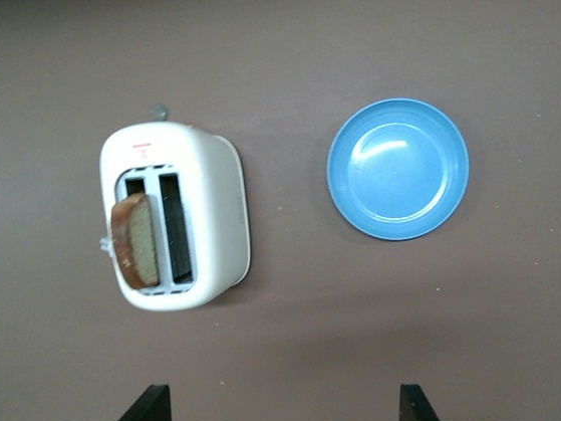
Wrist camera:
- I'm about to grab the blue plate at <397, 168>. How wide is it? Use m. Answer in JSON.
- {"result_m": 0.199}
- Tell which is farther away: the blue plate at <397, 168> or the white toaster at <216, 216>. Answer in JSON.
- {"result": "blue plate"}
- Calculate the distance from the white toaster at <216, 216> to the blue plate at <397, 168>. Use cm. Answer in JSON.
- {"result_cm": 27.1}
